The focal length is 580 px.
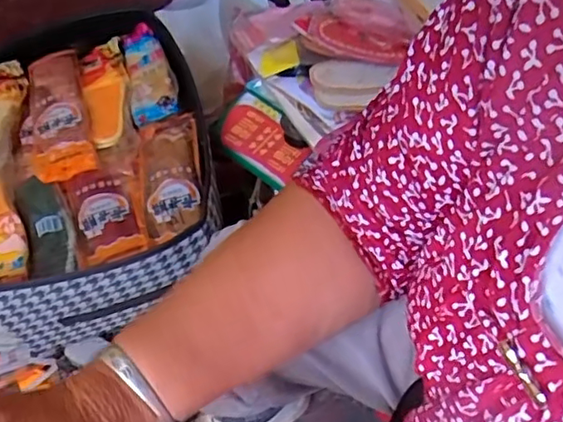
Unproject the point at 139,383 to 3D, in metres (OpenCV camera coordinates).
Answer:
(-0.074, 0.090, 0.303)

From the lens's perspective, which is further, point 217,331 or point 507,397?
point 217,331

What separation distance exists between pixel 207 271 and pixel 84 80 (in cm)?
61.7

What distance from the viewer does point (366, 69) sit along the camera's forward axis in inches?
26.97

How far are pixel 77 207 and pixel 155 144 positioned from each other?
0.132 meters

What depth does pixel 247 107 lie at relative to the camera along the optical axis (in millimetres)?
800

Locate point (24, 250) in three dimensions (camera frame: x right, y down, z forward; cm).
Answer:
(-30.9, 4.7, 69.8)

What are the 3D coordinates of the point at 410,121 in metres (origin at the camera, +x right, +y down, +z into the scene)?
(0.069, -0.047, 0.308)

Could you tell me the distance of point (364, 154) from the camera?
0.346 meters

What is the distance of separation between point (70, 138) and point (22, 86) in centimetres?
17.2

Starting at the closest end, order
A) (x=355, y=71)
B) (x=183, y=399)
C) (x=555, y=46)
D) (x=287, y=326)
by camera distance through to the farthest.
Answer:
(x=555, y=46) < (x=183, y=399) < (x=287, y=326) < (x=355, y=71)

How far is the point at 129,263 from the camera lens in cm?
64.8

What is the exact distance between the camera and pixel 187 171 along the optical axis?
764 millimetres

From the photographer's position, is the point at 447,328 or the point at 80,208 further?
the point at 80,208

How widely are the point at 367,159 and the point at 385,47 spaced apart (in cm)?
39.1

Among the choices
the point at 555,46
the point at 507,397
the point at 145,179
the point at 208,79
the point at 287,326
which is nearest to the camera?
the point at 555,46

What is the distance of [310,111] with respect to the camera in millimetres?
740

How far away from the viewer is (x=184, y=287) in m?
0.351

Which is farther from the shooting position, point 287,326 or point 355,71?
point 355,71

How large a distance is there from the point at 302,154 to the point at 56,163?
32.6cm

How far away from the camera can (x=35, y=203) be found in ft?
2.451

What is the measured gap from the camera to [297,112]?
74.7 cm

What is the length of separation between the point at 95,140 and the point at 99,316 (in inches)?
9.48
